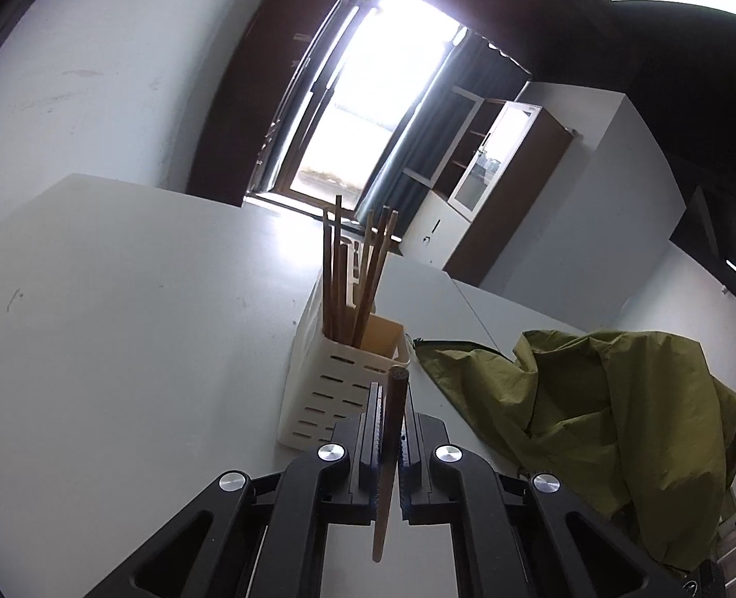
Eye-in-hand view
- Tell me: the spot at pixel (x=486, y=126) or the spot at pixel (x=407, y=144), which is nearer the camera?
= spot at pixel (x=486, y=126)
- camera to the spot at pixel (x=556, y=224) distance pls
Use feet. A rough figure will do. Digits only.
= 6
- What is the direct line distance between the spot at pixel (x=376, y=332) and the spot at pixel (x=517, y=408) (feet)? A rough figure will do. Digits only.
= 1
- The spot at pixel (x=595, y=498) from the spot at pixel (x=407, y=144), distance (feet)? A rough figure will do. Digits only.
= 10
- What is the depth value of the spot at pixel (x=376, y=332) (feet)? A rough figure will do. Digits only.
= 1
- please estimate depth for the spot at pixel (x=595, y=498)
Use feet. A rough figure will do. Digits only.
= 1
